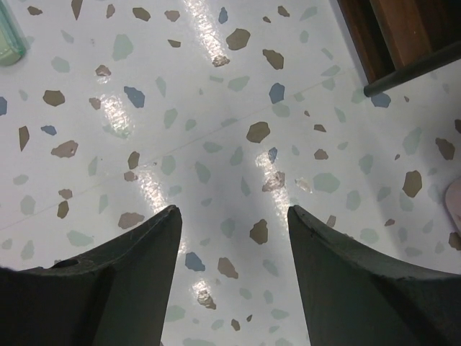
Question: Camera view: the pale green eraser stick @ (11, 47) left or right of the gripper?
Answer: Left

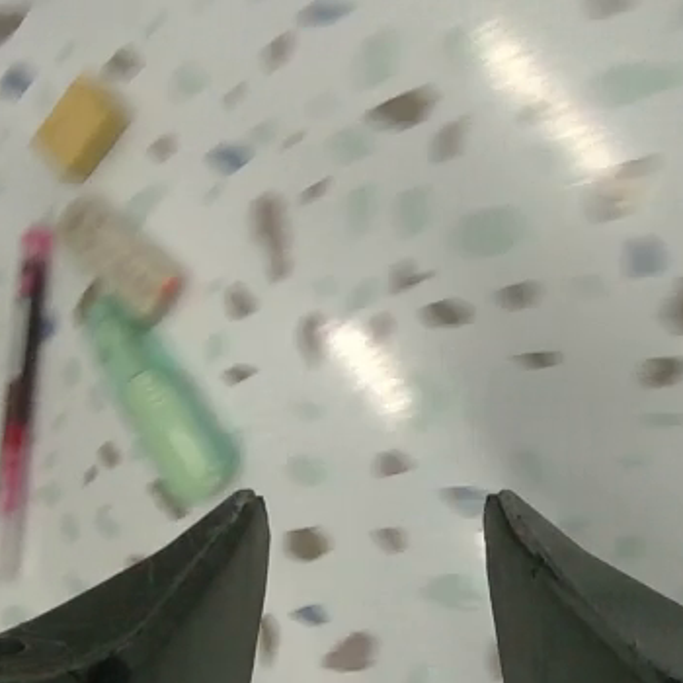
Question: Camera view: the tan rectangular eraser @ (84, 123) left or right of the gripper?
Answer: Left

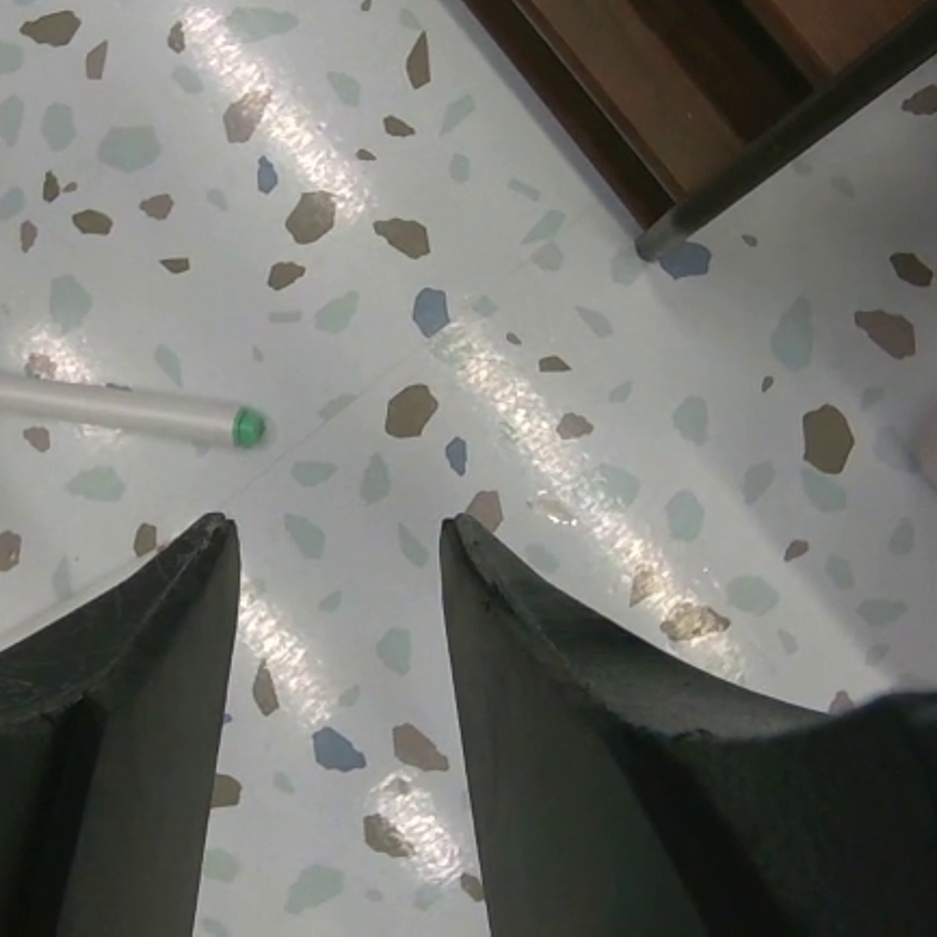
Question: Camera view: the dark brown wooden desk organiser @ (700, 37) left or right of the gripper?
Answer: Right

